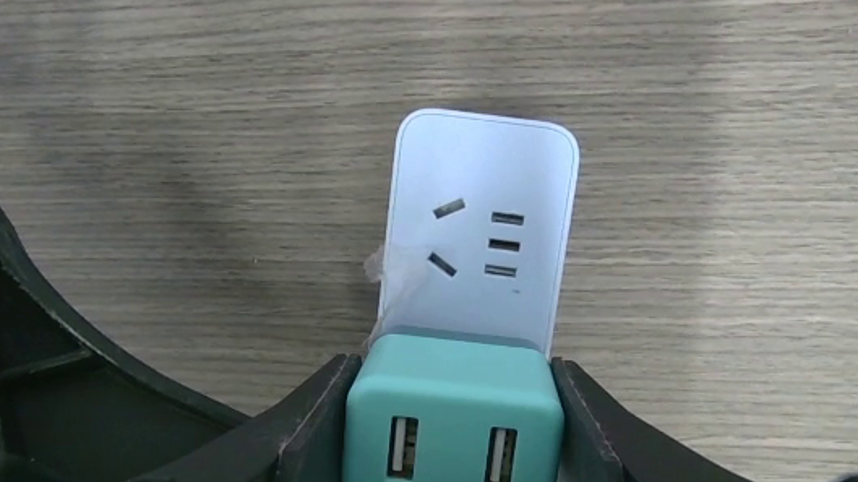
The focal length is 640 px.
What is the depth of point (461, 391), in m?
0.115
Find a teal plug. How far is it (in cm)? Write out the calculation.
Position in the image: (453, 426)
Edges: (346, 416), (561, 438)
Size in the image = √((561 − 346)² + (438 − 416)²) = 216 px
Real size ≈ 3.9 cm
Distance = focal length × real size ÷ size in the image = 640 × 3.9 ÷ 216 = 11.6 cm
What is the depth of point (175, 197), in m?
0.194
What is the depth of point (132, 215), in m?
0.197
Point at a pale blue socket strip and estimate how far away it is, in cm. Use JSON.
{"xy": [487, 197], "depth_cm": 15.2}
